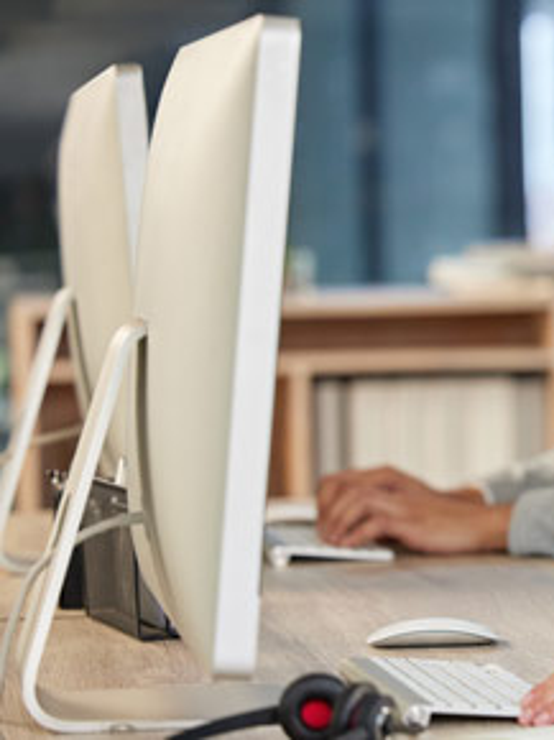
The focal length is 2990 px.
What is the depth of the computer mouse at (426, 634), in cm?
261.9
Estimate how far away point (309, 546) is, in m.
3.213
